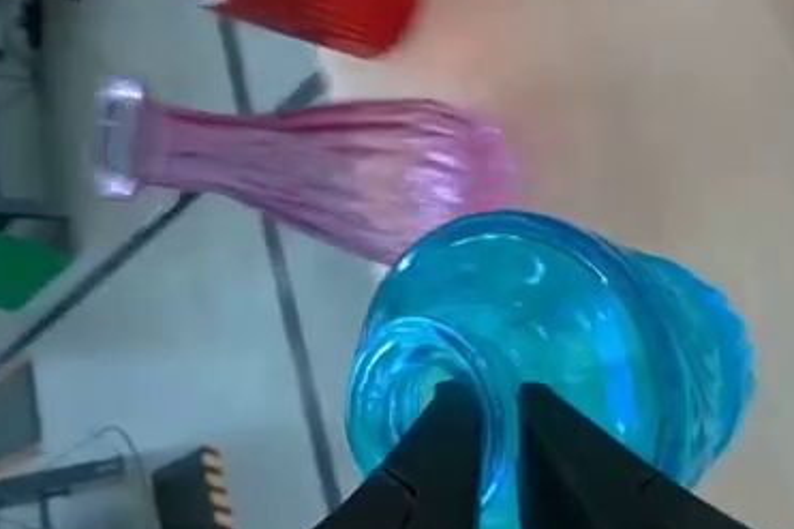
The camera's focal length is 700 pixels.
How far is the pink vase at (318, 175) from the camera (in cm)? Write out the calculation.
Physical size ≈ 15.1 cm
Opposite edges: (96, 160), (512, 189)
Apparent size = √((512 − 96)² + (189 − 160)²) = 417 px
Depth = focal length × physical size / apparent size = 700 × 15.1 / 417 = 25.3 cm
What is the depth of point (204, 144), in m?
0.210
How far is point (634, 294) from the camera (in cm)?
11.6
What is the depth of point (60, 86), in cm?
312.9
